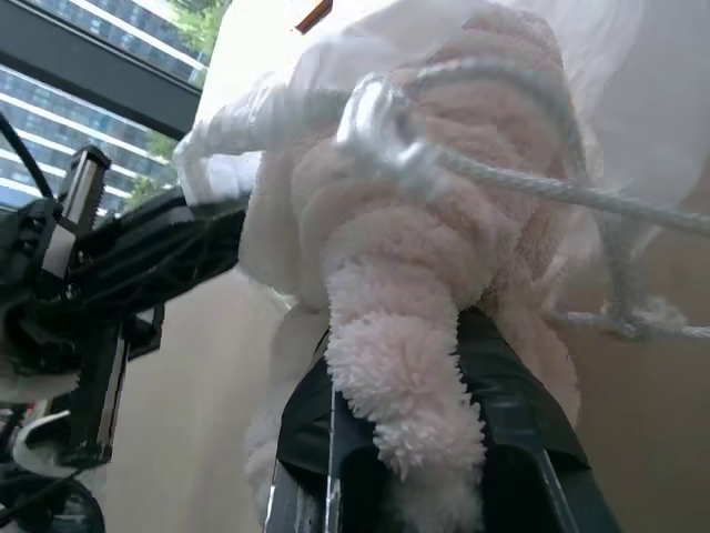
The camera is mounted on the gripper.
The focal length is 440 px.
### Give the depth of the spot at pixel (68,304) relative to the camera. (in mm)
139mm

### the depth at the spot at pixel (435,208)? (in mm)
69mm

### Identify whichever of the spot at pixel (275,199) and the spot at pixel (389,201) lies farther from the camera.
the spot at pixel (275,199)

### What's the distance from my viewpoint to the spot at pixel (455,352)? (in mm)
62mm

